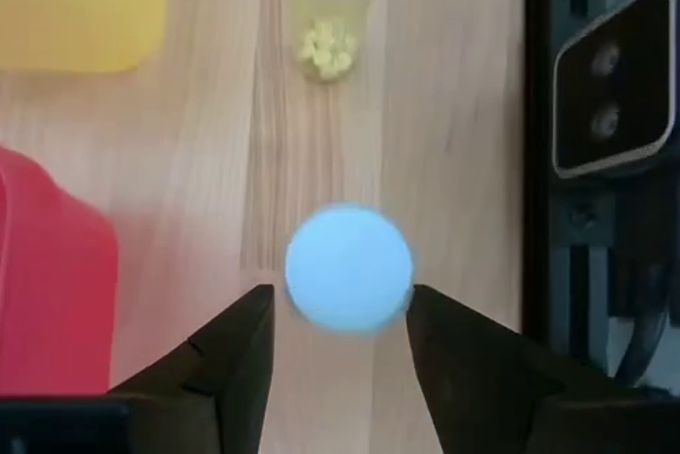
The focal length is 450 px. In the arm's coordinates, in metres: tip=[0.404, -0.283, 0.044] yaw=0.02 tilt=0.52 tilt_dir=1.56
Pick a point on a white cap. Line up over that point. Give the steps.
White cap: pixel (346, 257)
Spot straight below the gripper: (339, 310)
Offset right in the picture ≈ 0.001 m
Offset up in the picture ≈ 0.012 m
Picture right, in the arm's axes = (cos(yaw), sin(yaw)) = (cos(0.02), sin(0.02)) = (1.000, 0.020)
Picture up, in the arm's axes = (-sin(yaw), cos(yaw)) = (-0.020, 1.000)
Move = offset right × picture right + offset up × picture up = 0.001 × (1.000, 0.020) + 0.012 × (-0.020, 1.000) = (0.001, 0.012) m
Target = tip + move = (0.404, -0.283) + (0.001, 0.012) = (0.405, -0.271) m
Distance to move = √(0.001² + 0.012²) = 0.012 m
Lined up before the move (within 0.02 m)? 0.012 < 0.02, so yes
